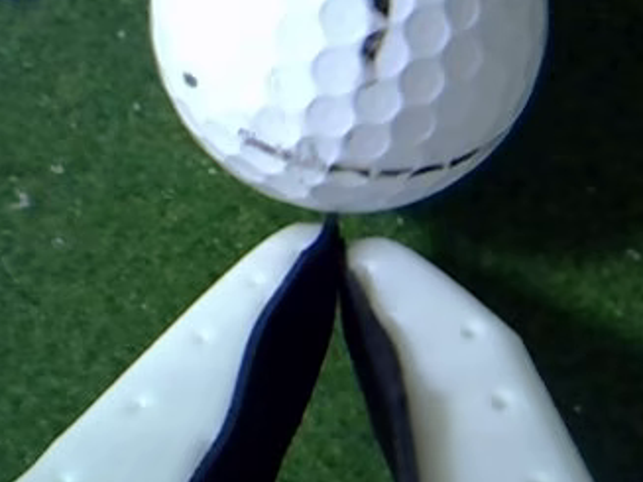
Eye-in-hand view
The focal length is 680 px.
Tell me how far it is between the ball seen at [347, 12] and the surface at [282, 48]. In centimeters, please.
1.0 cm.
What's the camera depth reading for the ball seen at [347, 12] in centimeters?
8.6 cm.
Depth estimate for the surface at [488, 12], please. In centimeters, please.
9.1 cm.
Can you estimate how far the surface at [488, 12] is from the surface at [284, 136] in centimeters?
3.2 cm.
depth from camera for the surface at [392, 140]
In centimeters, please.
9.3 cm.
Distance of the surface at [284, 136] from the lens in centimeters?
9.3 cm.
Say the depth of the surface at [350, 58]. In centimeters, please.
8.7 cm.
